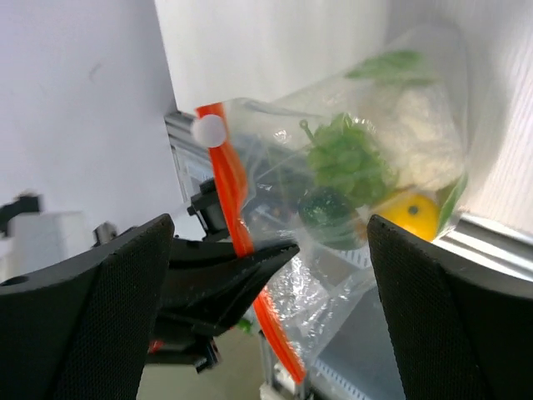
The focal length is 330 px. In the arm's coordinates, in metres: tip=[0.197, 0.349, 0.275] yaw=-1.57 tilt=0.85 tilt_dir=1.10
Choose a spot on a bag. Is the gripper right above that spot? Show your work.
Bag: pixel (286, 195)
Where the gripper would land: (465, 117)
Error right in the picture ~ -0.056 m
Error up in the picture ~ -0.031 m
Picture right, in the arm's axes = (cos(yaw), sin(yaw)) = (cos(-1.57), sin(-1.57)) = (0.001, -1.000)
Picture up, in the arm's axes = (-sin(yaw), cos(yaw)) = (1.000, 0.001)
Move = error right * picture right + error up * picture up = -0.056 * (0.001, -1.000) + (-0.031) * (1.000, 0.001) = (-0.031, 0.056) m
Goal = tip + move = (0.197, 0.349) + (-0.031, 0.056) = (0.166, 0.405) m
Length of the move = sqrt((-0.031)**2 + 0.056**2) = 0.064 m
Lined up (within 0.02 m)? 0.064 >= 0.02, so no
